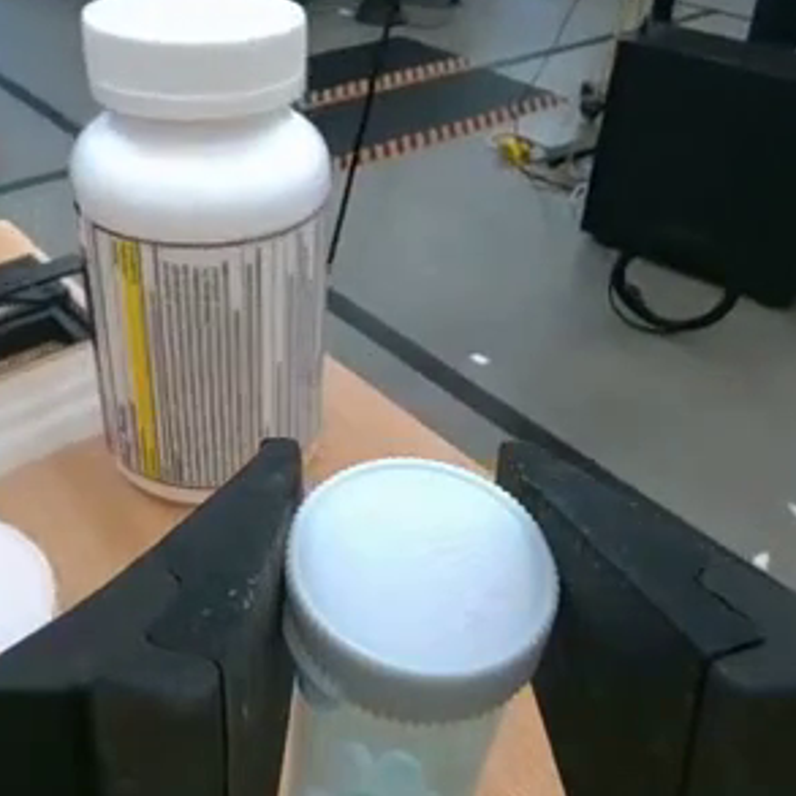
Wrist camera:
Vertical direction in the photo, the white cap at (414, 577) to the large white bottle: up.
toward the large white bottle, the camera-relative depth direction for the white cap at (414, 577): farther
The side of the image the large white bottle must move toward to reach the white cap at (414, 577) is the right.
